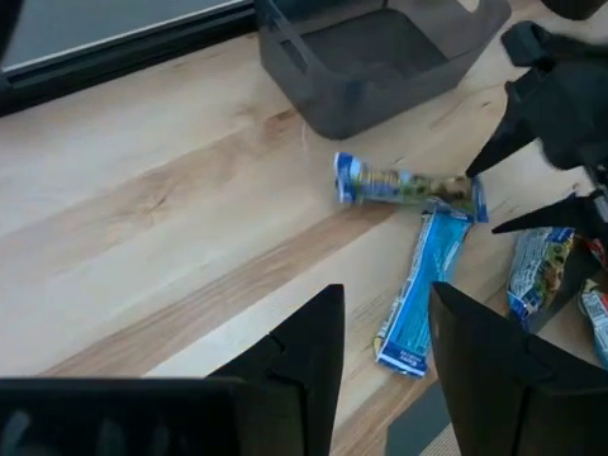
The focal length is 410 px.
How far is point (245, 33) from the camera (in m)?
0.393
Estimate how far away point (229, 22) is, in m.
0.380
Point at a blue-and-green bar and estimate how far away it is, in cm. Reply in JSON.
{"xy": [407, 188], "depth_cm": 32.7}
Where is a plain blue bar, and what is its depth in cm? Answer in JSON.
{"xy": [419, 290], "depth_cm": 28.9}
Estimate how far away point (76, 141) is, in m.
0.311
